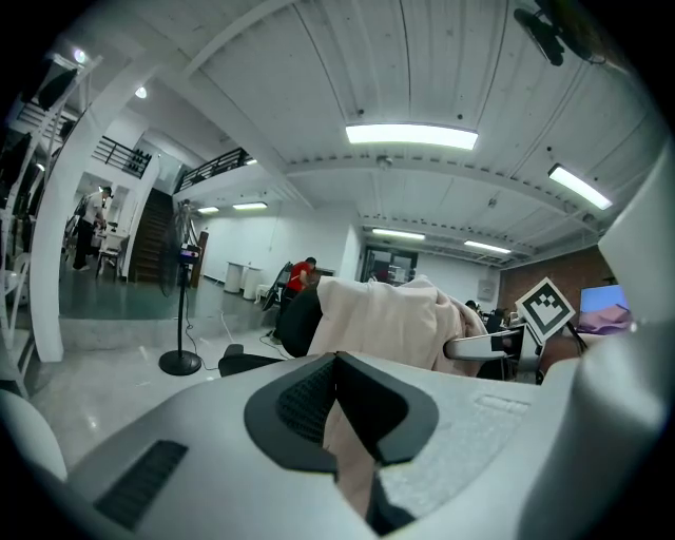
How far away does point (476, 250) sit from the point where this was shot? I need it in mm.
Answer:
3809 millimetres.
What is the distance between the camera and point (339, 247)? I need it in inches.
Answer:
130.6 inches.
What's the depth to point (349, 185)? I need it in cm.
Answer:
273.2 centimetres.
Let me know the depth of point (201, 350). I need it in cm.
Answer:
136.4 centimetres.
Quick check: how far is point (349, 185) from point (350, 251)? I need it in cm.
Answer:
152.1 centimetres.
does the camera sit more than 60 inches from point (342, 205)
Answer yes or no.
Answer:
Yes.
